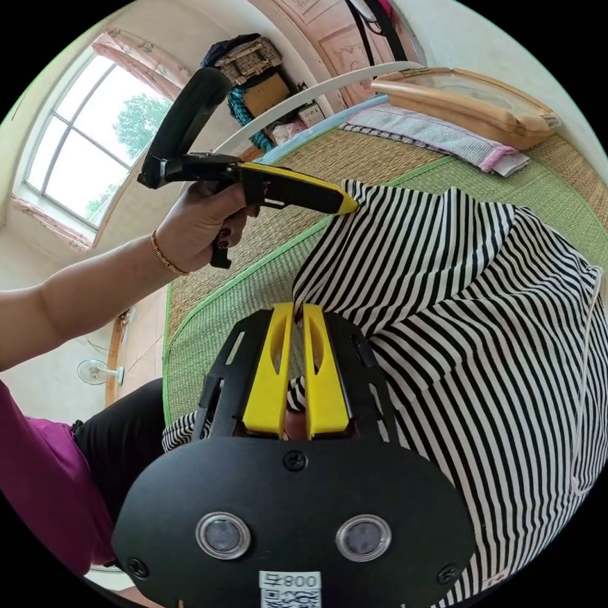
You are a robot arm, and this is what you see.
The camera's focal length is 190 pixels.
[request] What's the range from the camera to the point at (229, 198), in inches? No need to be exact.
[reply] about 6 inches
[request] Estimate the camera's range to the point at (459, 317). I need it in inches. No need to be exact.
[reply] about 5 inches
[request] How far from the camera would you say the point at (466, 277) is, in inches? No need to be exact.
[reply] about 5 inches
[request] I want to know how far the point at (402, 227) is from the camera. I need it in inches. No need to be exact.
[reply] about 7 inches
